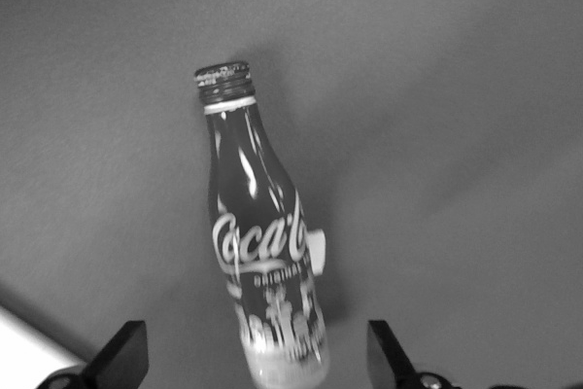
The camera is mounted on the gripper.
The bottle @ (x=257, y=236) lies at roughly 178 mm from the camera.
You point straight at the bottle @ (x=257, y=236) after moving 1 mm to the right and 32 mm up.
